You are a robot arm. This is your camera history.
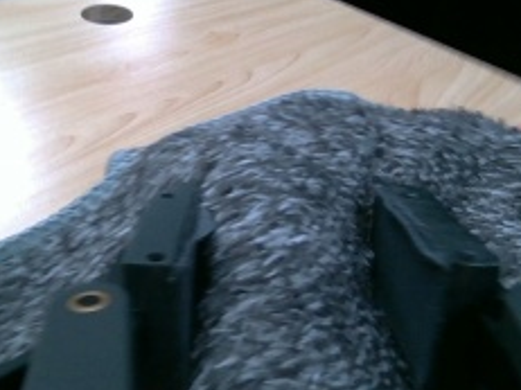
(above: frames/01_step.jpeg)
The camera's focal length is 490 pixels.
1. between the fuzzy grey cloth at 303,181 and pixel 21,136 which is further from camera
pixel 21,136
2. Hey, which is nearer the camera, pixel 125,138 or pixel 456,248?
pixel 456,248
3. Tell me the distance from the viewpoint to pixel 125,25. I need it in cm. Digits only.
45.9
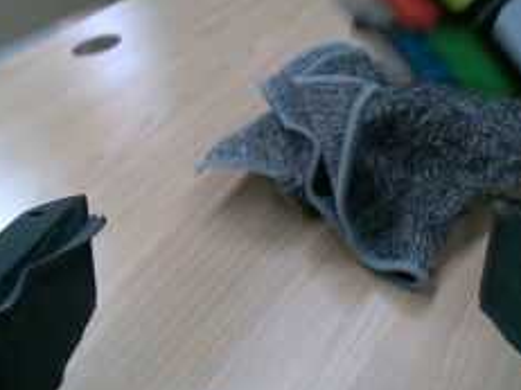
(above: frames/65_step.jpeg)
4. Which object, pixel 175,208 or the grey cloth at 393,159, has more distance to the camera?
pixel 175,208
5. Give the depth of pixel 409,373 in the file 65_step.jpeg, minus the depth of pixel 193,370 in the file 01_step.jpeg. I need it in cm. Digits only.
8.7
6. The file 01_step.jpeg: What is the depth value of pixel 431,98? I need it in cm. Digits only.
42.7
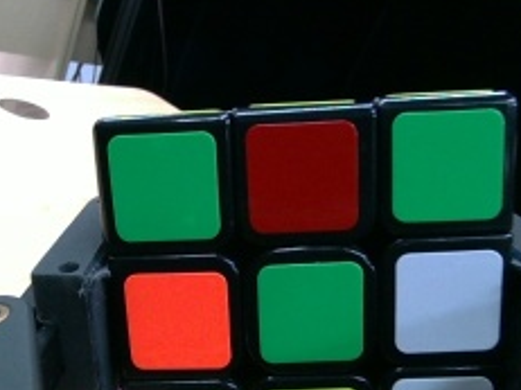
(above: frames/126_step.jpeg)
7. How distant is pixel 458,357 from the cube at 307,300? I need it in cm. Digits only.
2.5
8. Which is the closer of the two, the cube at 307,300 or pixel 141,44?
cube at 307,300
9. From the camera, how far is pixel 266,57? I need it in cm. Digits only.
136.5
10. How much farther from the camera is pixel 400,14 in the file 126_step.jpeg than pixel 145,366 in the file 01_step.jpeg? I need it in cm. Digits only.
111.1
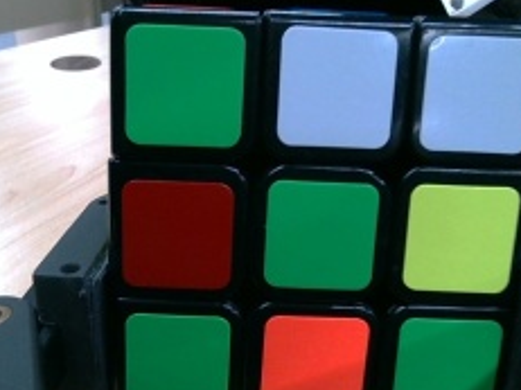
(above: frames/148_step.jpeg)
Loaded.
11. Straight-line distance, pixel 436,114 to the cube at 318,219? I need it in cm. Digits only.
2.2
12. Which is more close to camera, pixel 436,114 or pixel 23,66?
pixel 436,114
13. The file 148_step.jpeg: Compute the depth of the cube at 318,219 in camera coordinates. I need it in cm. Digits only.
7.1
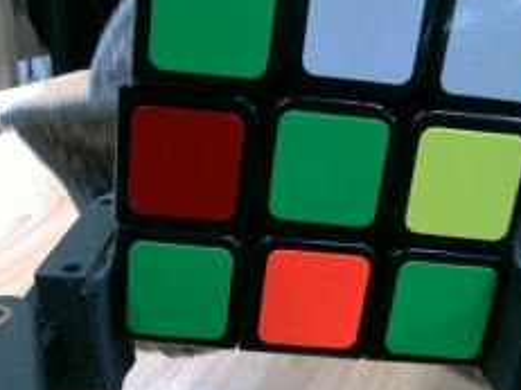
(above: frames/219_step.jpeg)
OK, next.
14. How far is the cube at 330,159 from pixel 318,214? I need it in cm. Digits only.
0.9
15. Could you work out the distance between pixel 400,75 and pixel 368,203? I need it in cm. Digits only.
1.9
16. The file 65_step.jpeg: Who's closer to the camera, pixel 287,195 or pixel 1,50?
pixel 287,195
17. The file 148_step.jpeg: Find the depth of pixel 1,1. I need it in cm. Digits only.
151.8
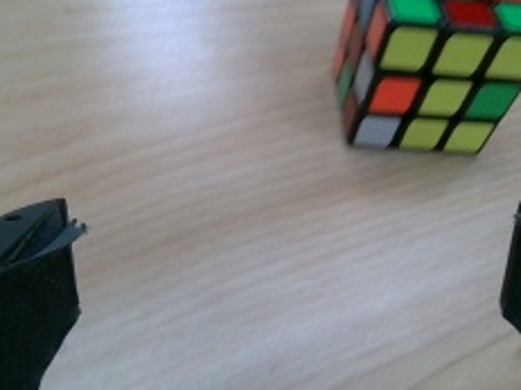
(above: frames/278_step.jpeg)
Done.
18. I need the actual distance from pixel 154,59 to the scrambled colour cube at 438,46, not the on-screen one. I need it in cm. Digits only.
12.6
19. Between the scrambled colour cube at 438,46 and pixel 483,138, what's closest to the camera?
scrambled colour cube at 438,46
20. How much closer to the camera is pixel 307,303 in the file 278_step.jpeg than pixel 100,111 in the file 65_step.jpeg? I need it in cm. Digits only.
20.1
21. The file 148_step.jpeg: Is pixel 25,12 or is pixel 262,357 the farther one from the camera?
pixel 25,12
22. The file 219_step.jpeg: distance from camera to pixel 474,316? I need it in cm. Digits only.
8.2
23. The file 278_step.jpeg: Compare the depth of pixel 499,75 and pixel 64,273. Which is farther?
pixel 499,75
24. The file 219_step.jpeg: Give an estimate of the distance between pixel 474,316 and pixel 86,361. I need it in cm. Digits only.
6.3
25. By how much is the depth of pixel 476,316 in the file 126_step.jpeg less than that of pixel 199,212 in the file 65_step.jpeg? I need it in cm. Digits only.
17.8
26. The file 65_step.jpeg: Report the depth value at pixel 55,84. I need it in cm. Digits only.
41.3
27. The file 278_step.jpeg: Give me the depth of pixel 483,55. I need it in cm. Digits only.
17.2
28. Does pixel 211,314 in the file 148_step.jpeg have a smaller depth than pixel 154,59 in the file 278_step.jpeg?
Yes.
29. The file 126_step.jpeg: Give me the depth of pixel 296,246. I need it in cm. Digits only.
7.4
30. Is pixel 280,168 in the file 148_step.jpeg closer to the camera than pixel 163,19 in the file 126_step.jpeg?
Yes.
